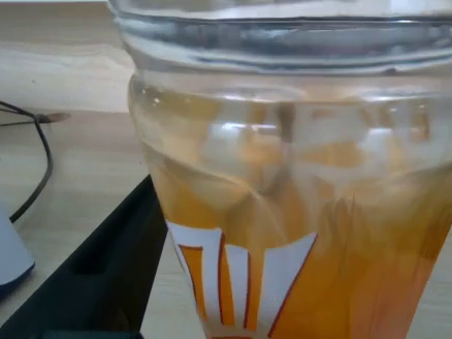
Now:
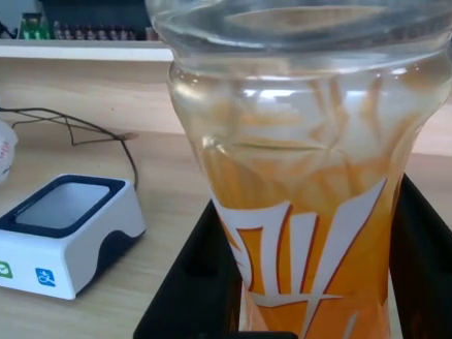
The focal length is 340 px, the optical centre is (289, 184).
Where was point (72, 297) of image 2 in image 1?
out of view
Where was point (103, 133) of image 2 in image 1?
[20, 114]
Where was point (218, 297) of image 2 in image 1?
on the gripper
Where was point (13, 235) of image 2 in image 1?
out of view
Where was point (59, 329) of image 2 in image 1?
out of view
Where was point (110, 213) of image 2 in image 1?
out of view
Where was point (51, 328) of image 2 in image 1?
out of view
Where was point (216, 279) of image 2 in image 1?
on the gripper
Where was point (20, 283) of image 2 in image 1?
out of view
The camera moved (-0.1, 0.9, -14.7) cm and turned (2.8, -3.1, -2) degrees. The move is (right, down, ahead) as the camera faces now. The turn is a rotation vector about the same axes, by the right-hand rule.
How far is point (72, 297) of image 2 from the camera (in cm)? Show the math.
Match in image 1: out of view, so can't triangulate
Depth ≈ 28.7 cm
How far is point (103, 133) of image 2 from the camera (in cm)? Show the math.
Match in image 1: (20, 114)
Lens distortion: small
Without the rotation = (20, 114) rotated by (-2.8, 3.1, 2) degrees = (53, 125)
Disparity in x = 53 − 103 = -50 px
Pixels from centre = 53 − 289 = -236 px
Depth = (focal length × move right − pixels from centre × move ahead) ÷ disparity = (340 × (-0.1) − (-236) × (-14.7)) ÷ (-50) = (-34 − 3469.2) ÷ (-50) = -3503.2 ÷ (-50) = 70.1 cm
